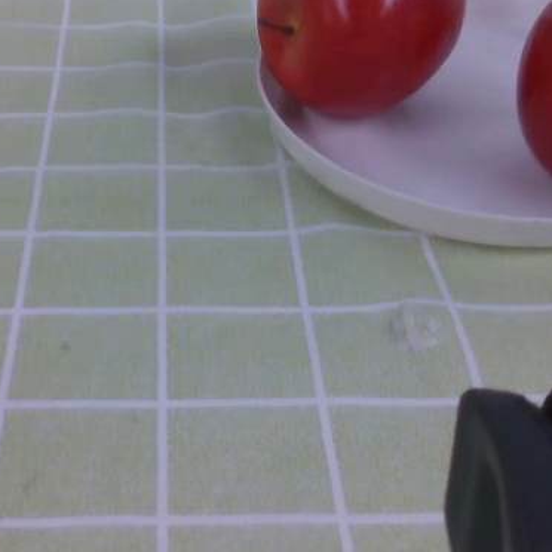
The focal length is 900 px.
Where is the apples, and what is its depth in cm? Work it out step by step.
Pixel: (361, 5)
Opposite edges: (257, 10), (465, 10)
Span in pixels = 465 - 257 = 208 px
True span ≈ 7.9 cm
Depth = focal length · true span / span in pixels = 900 · 7.9 / 208 = 34.2 cm
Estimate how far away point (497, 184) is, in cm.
34.6
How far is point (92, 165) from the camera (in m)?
0.355
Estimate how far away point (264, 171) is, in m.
0.353
